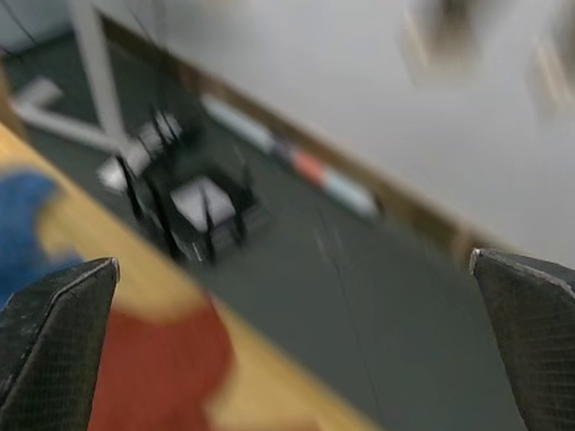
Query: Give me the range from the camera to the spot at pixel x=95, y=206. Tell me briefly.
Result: Looks like 0.390 metres.
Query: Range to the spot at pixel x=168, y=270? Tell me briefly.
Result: Estimated at 0.355 metres.
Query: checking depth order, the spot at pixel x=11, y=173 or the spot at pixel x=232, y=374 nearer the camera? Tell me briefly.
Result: The spot at pixel x=232, y=374 is closest.
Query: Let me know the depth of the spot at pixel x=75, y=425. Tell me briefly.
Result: Roughly 0.078 metres from the viewpoint.
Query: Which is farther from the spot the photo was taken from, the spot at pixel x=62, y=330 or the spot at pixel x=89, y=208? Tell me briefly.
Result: It's the spot at pixel x=89, y=208.
